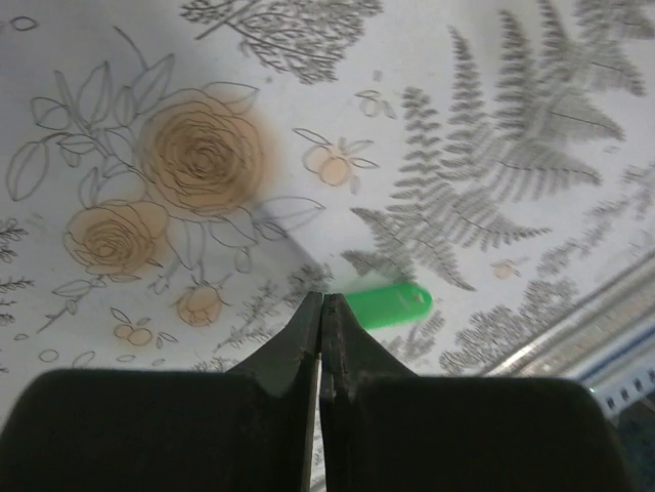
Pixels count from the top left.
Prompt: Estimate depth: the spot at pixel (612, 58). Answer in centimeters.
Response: approximately 15 cm

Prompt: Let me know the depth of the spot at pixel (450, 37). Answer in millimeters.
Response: approximately 127 mm

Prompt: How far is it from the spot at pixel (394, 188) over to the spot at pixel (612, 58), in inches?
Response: approximately 4 in

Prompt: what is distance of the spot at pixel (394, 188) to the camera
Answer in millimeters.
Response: approximately 150 mm

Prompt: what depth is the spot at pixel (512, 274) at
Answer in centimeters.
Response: approximately 19 cm

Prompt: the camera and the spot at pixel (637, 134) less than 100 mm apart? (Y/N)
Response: N

